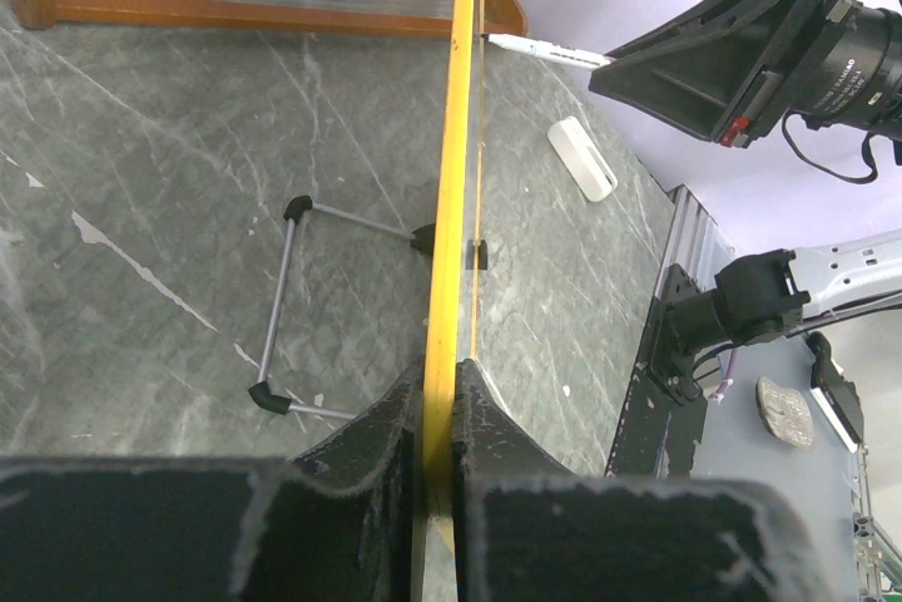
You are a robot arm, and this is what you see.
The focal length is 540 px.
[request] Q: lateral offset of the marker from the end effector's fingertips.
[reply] Right: 0.061m
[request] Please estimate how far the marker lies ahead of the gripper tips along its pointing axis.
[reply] 0.238m
